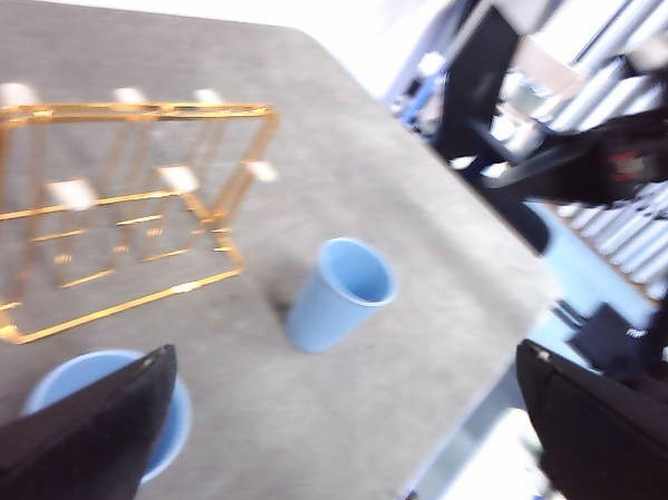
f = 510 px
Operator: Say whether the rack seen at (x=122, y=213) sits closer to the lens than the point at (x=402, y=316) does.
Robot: Yes
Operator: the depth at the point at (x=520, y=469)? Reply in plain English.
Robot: It's roughly 56.4 cm from the lens.
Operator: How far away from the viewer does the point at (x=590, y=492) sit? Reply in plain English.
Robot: Its depth is about 10.0 cm.
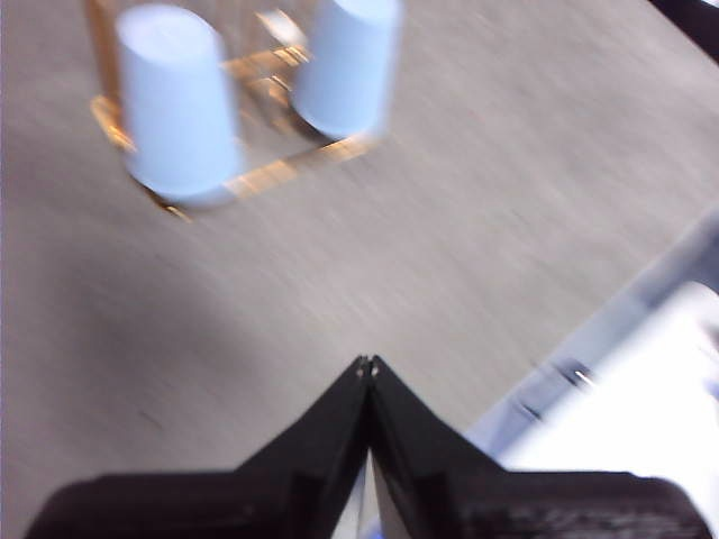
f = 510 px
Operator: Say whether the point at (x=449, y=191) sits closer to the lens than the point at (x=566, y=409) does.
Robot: No
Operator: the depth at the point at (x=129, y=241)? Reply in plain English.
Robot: It's roughly 41.2 cm from the lens.
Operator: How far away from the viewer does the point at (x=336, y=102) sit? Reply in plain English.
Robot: Its depth is about 45.3 cm.
